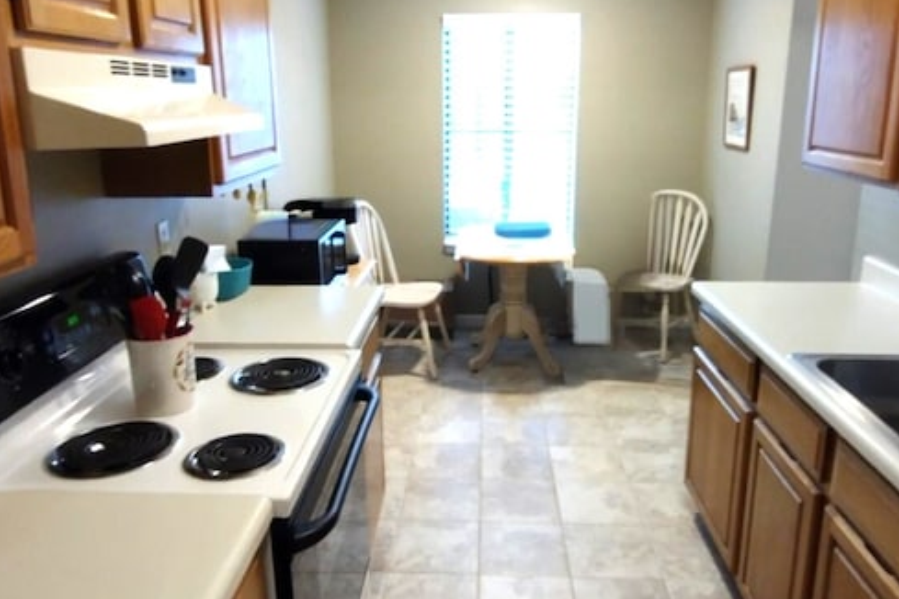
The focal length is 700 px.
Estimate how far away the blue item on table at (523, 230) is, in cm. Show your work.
Edge pixels: (493, 230), (552, 230)
True span ≈ 35.2 cm
Span in pixels = 552 − 493 = 59 px
Distance = focal length × true span / span in pixels = 700 × 35.2 / 59 = 417.6 cm
